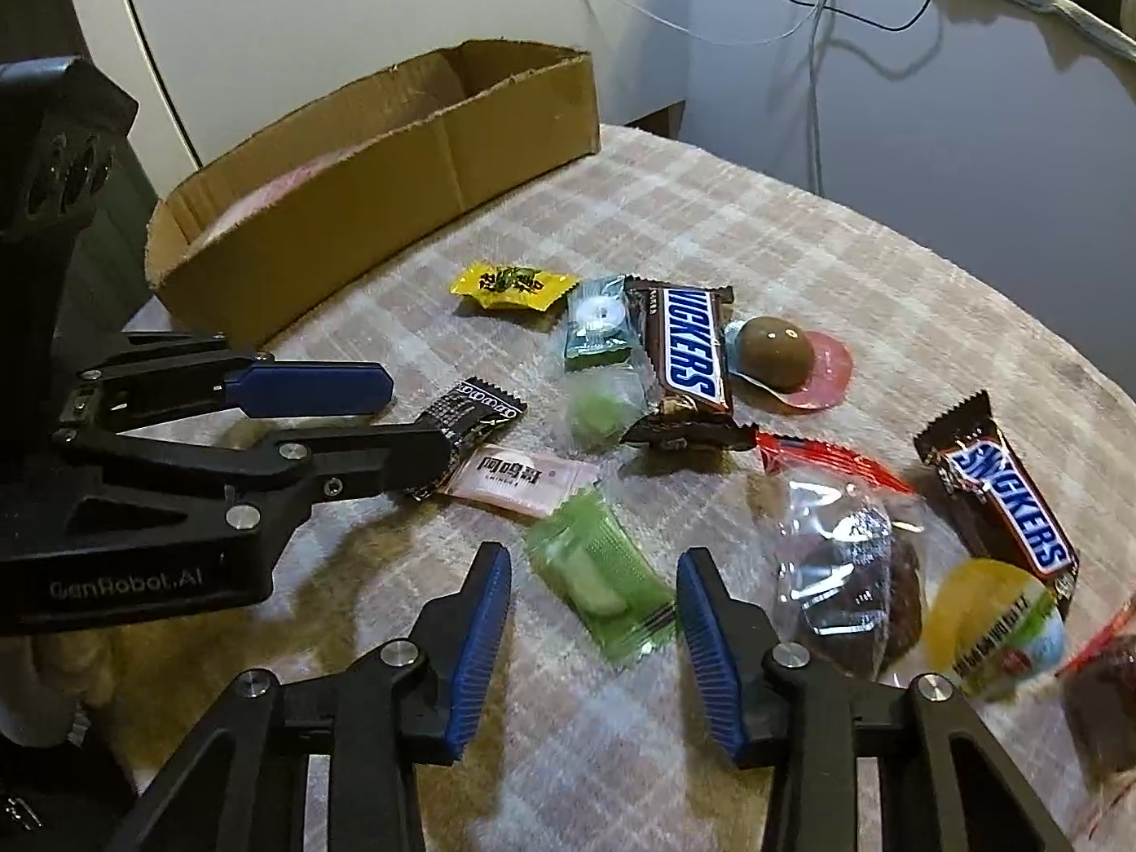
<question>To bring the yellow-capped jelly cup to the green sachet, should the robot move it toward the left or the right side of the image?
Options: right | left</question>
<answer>left</answer>
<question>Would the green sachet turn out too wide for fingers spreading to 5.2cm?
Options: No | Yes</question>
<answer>No</answer>
